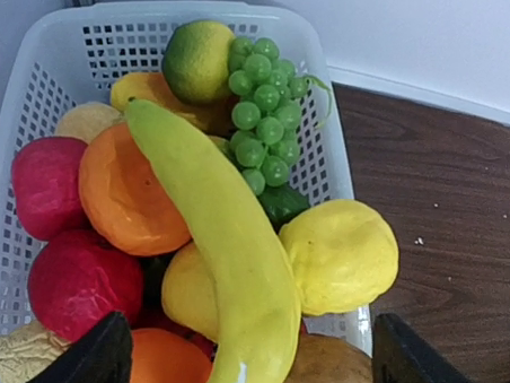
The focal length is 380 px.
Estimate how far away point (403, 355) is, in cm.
7.0
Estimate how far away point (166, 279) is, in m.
0.215
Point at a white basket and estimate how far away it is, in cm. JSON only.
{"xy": [76, 50], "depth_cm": 32.9}
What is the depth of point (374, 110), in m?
0.431
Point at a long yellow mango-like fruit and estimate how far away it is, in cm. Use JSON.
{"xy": [239, 245], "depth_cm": 14.2}
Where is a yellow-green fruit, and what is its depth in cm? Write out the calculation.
Position in the image: (199, 46)
Opposite edges: (194, 104), (200, 21)
Size in the image = √((200 - 194)² + (104 - 21)²) = 83 px
Physical size ≈ 6.7 cm
Depth = focal length × physical size / size in the image = 380 × 6.7 / 83 = 30.7 cm
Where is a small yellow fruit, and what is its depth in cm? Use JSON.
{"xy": [186, 295], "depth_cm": 20.1}
